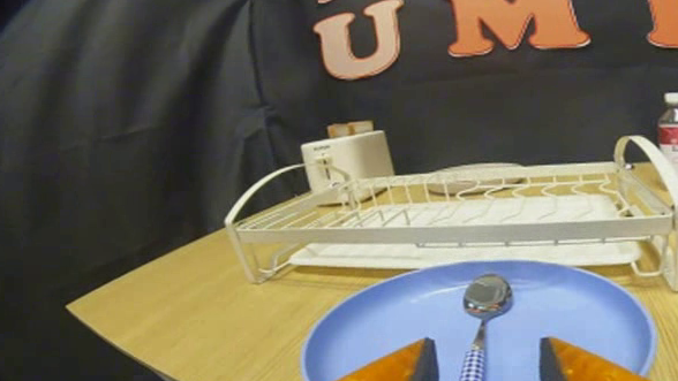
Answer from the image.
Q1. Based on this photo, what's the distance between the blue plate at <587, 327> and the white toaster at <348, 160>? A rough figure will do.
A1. 60 cm

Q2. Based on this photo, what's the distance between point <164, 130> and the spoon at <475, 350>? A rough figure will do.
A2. 112 cm

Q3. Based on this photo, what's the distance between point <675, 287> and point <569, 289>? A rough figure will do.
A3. 8 cm

